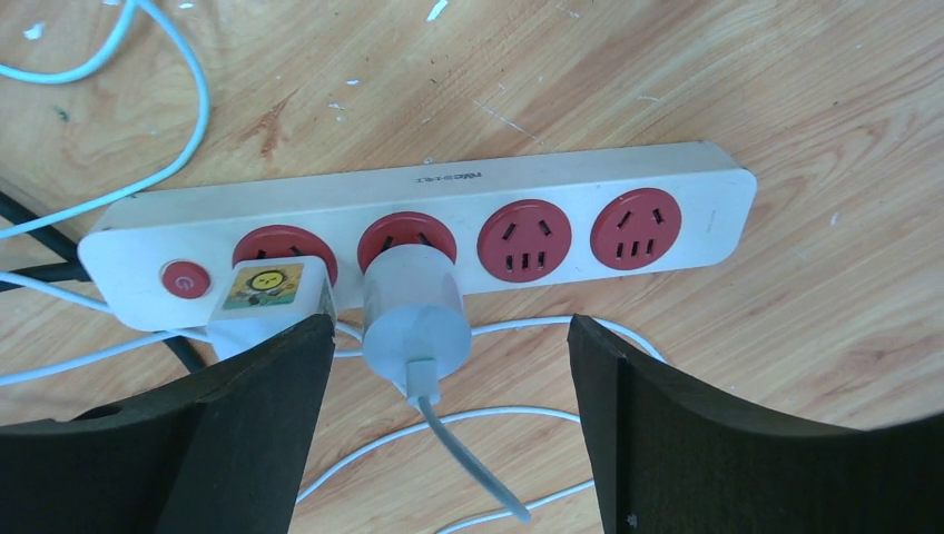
Q: Which way must the camera pan, right or left, for the white power strip to leave the frame without ever passing the middle?
A: right
Q: Would nudging the camera rightward bring the red switch closer to the middle of the view?
A: no
Q: If the white power strip were knocked straight sideways toward the closer of the photo's left and right edges, which edge would it head for, right or left?
A: left
Q: With col = int(2 * x / width), which index would the red switch get, column 1 or column 0?
A: column 0
